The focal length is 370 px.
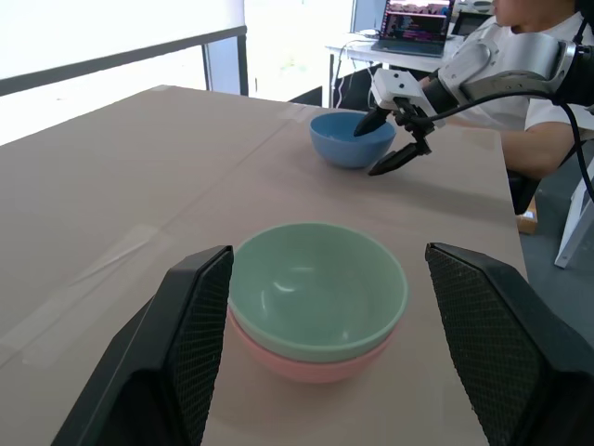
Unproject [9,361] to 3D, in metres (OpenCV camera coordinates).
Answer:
(-0.222, 0.106, 0.280)

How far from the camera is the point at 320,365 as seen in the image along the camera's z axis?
229mm

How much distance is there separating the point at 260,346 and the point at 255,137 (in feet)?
1.509

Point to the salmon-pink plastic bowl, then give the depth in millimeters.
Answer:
(313, 373), 235 millimeters

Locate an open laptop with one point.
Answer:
(418, 21)

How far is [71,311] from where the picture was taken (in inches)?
12.58

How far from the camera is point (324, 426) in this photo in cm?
23.9

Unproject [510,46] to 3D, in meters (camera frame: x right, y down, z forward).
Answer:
(0.226, -0.188, 0.382)

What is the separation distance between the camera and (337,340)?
0.290 metres

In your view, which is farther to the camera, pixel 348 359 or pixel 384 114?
pixel 384 114

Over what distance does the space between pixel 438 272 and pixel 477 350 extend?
0.026 meters

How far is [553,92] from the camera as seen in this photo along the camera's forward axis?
1.266ft

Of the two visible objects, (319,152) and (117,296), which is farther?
(319,152)

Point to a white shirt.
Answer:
[542, 111]

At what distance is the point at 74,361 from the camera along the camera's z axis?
280mm

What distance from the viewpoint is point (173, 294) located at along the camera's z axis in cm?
7.1

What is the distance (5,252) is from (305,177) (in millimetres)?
362

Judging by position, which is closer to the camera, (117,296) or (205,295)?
(205,295)

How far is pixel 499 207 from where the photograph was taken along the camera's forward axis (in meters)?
0.471

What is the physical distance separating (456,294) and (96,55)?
1098 millimetres
